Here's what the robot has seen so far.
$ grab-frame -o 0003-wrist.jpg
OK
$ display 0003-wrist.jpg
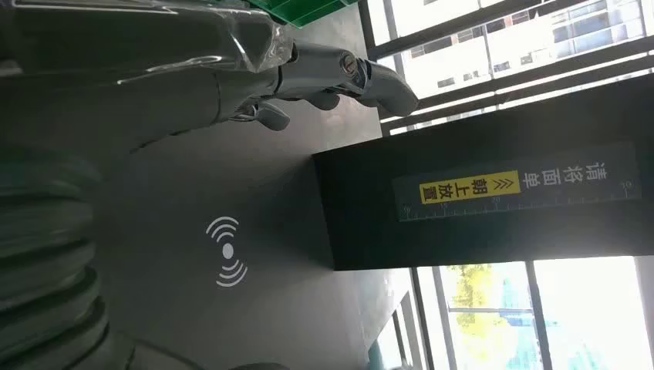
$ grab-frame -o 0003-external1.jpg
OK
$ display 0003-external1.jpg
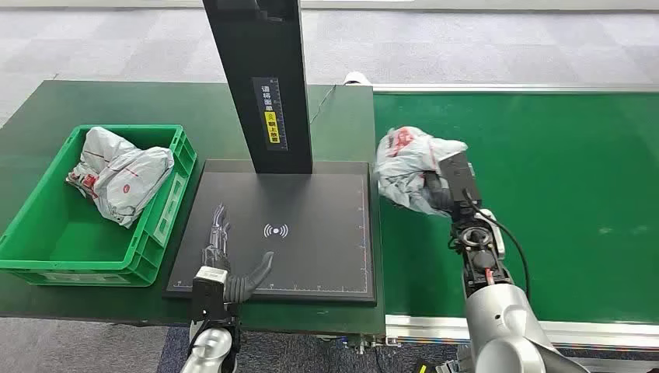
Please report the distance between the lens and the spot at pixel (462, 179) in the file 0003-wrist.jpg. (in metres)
Around 0.337 m.
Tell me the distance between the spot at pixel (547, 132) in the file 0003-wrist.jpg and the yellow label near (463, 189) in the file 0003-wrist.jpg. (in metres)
My estimate is 0.089 m.
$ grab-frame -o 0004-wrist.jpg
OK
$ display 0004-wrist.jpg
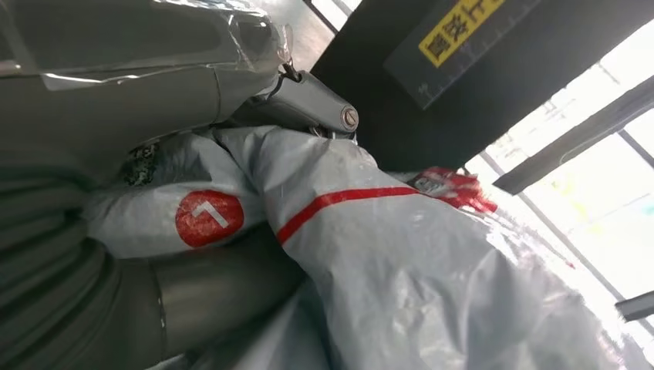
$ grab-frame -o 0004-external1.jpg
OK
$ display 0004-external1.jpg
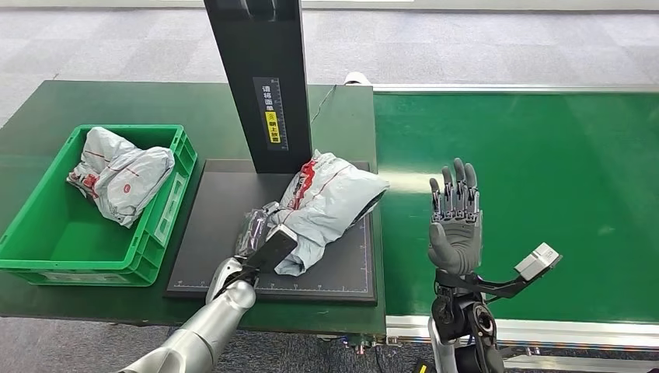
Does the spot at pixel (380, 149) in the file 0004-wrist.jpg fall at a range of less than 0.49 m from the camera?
yes
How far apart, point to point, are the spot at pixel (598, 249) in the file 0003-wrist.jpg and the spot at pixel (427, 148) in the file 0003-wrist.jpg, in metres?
I get 0.176 m.
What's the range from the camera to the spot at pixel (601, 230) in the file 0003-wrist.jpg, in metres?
It's about 0.289 m away.
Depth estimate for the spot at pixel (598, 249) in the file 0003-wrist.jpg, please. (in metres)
Its depth is about 0.292 m.
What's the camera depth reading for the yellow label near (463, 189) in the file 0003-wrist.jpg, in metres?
Approximately 0.337 m.
